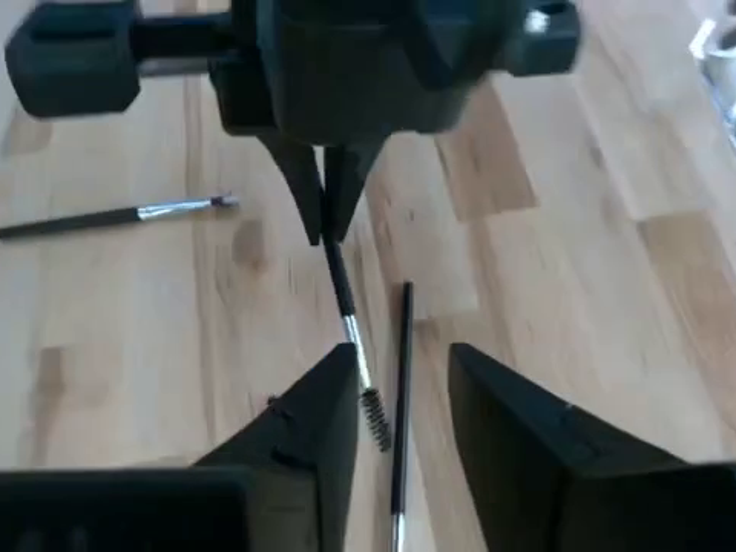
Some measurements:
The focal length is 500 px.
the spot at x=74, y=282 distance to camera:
10.2 in
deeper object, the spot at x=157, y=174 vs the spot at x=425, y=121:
The spot at x=157, y=174
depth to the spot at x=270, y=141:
6.8 in
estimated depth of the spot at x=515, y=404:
3.0 in
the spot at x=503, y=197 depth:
10.4 in
